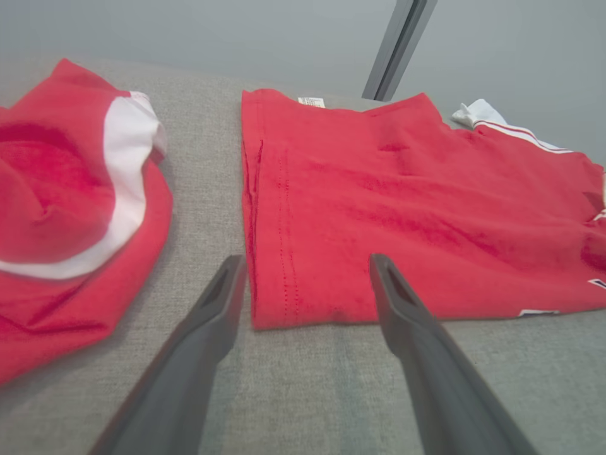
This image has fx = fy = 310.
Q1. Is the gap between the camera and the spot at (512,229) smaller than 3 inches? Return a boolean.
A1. false

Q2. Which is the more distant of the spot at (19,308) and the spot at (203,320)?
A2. the spot at (19,308)

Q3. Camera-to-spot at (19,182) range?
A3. 4.3 inches

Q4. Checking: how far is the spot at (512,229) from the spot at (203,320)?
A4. 7.5 inches

